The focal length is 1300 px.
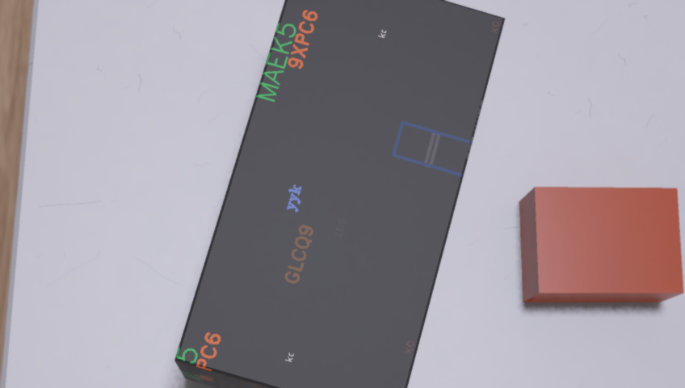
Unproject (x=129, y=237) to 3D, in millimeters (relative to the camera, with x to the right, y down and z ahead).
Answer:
(-72, 15, 438)

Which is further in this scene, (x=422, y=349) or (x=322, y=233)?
(x=422, y=349)

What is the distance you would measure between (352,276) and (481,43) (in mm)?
79

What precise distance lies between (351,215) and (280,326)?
3.7cm

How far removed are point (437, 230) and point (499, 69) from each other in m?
0.11

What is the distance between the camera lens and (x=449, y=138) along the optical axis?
373 millimetres

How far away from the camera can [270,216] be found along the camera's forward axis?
14.32 inches

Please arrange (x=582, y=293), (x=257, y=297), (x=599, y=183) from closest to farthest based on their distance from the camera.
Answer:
1. (x=257, y=297)
2. (x=582, y=293)
3. (x=599, y=183)

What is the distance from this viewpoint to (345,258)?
1.191ft

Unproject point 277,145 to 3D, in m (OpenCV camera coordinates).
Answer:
(-0.018, -0.014, 0.368)

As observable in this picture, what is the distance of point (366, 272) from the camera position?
0.36 m

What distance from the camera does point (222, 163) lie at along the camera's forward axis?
446 millimetres

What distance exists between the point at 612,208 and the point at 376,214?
10.1cm

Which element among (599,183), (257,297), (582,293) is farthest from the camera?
(599,183)

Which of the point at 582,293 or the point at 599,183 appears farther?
the point at 599,183

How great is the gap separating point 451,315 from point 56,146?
0.15 m

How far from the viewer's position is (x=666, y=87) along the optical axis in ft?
1.52

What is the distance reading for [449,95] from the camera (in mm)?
375

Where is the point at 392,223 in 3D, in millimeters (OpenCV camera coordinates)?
(14, 8, 366)

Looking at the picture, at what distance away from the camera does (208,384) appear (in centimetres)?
42.2

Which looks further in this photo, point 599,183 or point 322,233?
point 599,183

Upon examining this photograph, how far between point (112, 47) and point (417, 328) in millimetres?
162

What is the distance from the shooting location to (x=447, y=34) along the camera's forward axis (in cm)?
37.9
